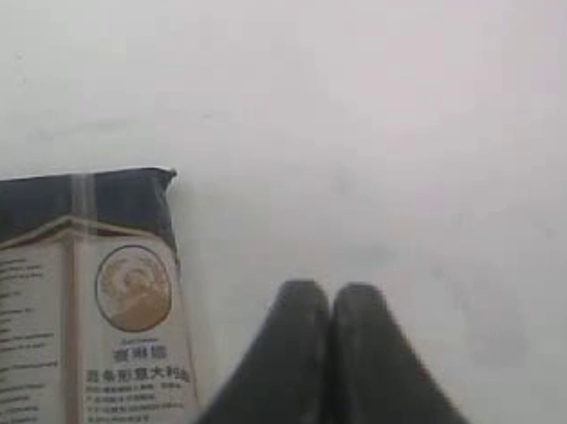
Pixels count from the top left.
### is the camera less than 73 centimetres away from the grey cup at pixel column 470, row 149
Not visible

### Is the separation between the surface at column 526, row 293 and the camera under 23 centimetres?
No

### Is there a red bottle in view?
No

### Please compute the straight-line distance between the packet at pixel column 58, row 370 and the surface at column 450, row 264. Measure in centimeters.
18.1 centimetres

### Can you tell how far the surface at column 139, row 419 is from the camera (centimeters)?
33.1 centimetres

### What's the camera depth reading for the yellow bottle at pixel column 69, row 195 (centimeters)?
Not in view

